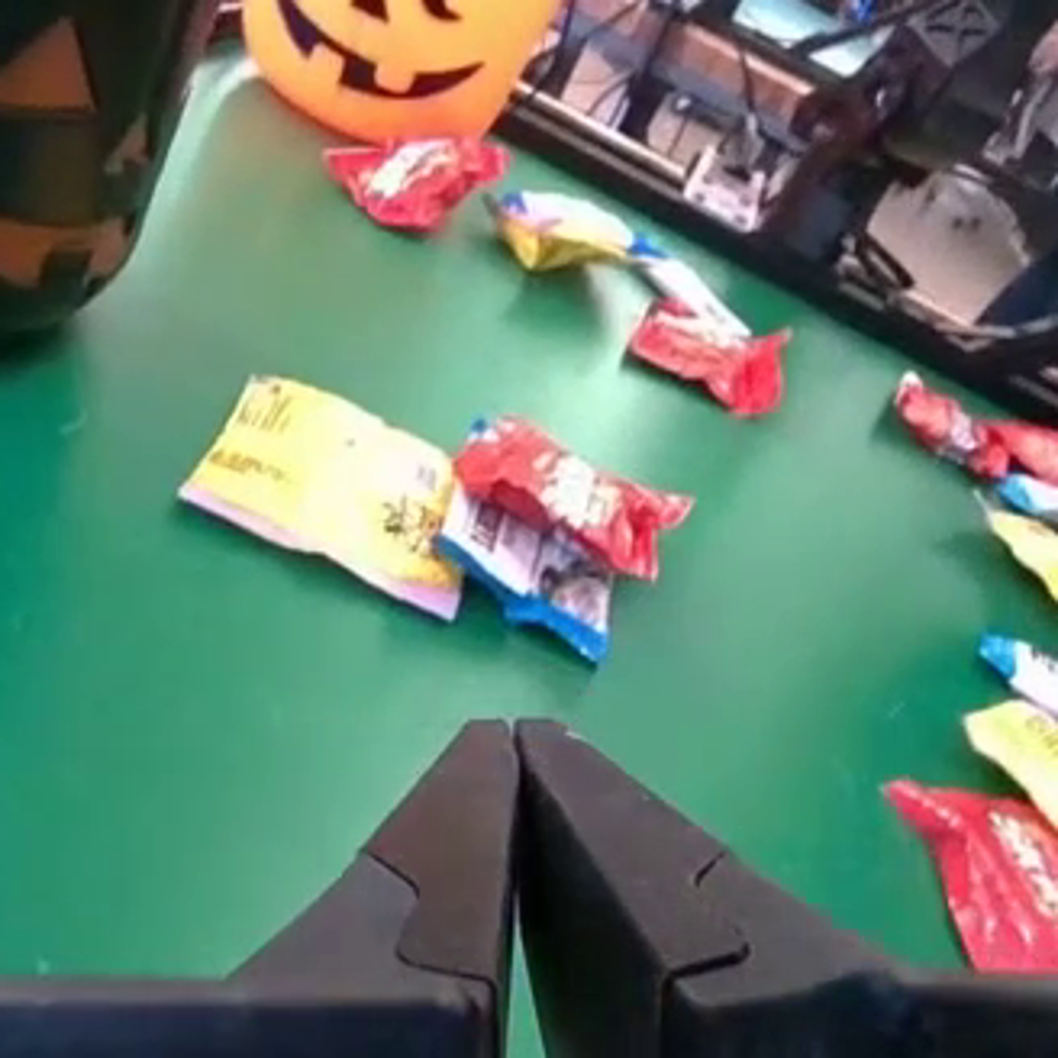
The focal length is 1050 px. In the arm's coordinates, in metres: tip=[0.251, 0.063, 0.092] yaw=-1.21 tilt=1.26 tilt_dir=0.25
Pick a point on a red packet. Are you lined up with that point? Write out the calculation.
Red packet: pixel (1033, 917)
Going straight down, the gripper lands: below the image
Error right in the image ≈ 0.200 m
Error up in the image ≈ 0.090 m
Image right, in the arm's axes = (cos(yaw), sin(yaw)) = (cos(-1.21), sin(-1.21)) = (0.353, -0.936)
Image up, in the arm's axes = (-sin(yaw), cos(yaw)) = (0.936, 0.353)
Move = error right × image right + error up × image up = 0.200 × (0.353, -0.936) + 0.090 × (0.936, 0.353) = (0.155, -0.155) m
New position = tip + move = (0.251, 0.063) + (0.155, -0.155) = (0.406, -0.092) m
Length of the move = √(0.155² + (-0.155)²) = 0.219 m
Lined up (within 0.02 m)? 0.219 ≥ 0.02, so no
